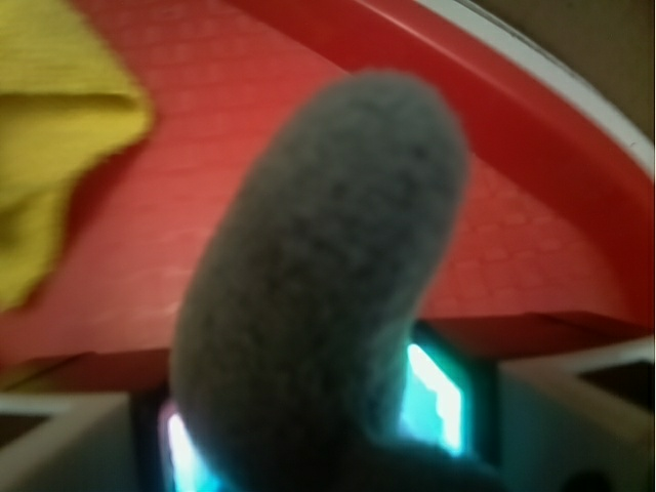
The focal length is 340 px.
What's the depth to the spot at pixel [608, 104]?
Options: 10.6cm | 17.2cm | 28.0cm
10.6cm
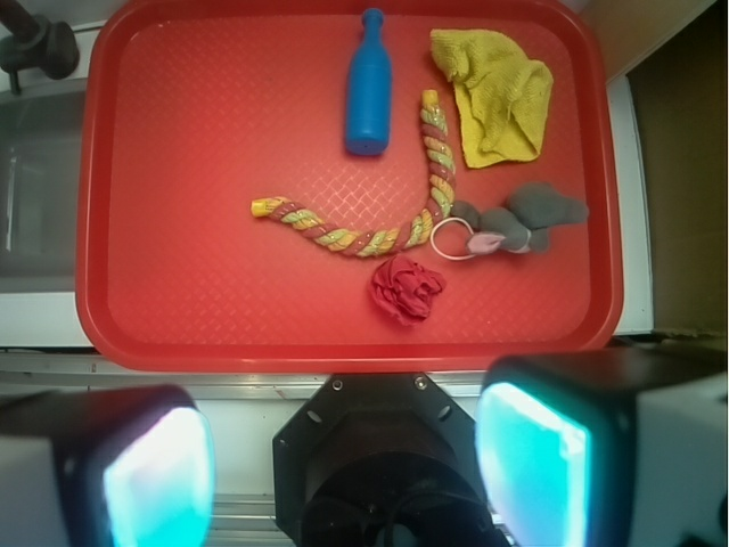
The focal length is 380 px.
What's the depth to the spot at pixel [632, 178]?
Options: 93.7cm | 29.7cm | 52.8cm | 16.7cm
29.7cm
